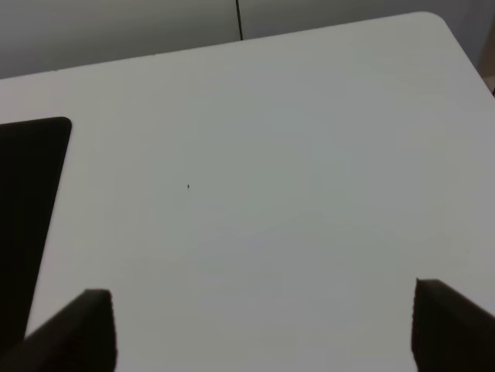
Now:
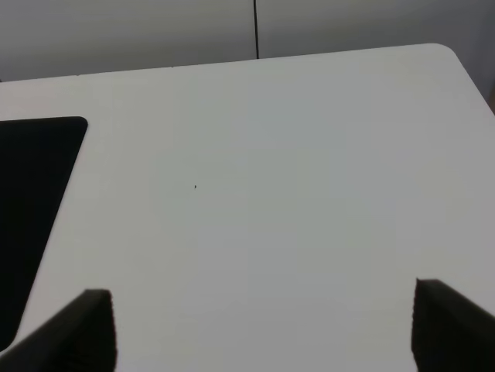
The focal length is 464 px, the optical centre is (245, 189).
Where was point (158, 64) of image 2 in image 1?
[139, 51]
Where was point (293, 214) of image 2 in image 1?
[290, 209]
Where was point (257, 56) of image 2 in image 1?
[242, 37]
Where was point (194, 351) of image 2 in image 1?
[201, 359]
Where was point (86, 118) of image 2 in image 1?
[69, 118]
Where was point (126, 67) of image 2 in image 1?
[107, 56]
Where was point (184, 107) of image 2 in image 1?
[171, 99]
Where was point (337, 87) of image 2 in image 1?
[327, 68]
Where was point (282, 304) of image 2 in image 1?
[286, 305]
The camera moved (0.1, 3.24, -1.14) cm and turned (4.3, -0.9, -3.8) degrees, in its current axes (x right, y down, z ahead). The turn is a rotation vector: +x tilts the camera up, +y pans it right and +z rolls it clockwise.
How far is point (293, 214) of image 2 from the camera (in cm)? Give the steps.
Match in image 1: (290, 209)
Lens distortion: small
Without the rotation = (290, 209) rotated by (-4.3, 0.9, 3.8) degrees = (295, 247)
Disparity in y = 247 - 214 = 33 px
Pixels from centre = 247 - 189 = 58 px
Depth = (focal length * move down - pixels from centre * move ahead) / disparity = (464 * 3.24 - 58 * (-1.14)) / 33 = (1503.36 - (-66.12)) / 33 = 1569.48 / 33 = 47.6 cm
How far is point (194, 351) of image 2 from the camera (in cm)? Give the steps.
Match in image 1: (201, 359)
Lens distortion: small
Without the rotation = (201, 359) rotated by (-4.3, 0.9, 3.8) degrees = (194, 396)
Disparity in y = 396 - 351 = 45 px
Pixels from centre = 396 - 189 = 207 px
Depth = (focal length * move down - pixels from centre * move ahead) / disparity = (464 * 3.24 - 207 * (-1.14)) / 45 = (1503.36 - (-235.98)) / 45 = 1739.34 / 45 = 38.7 cm
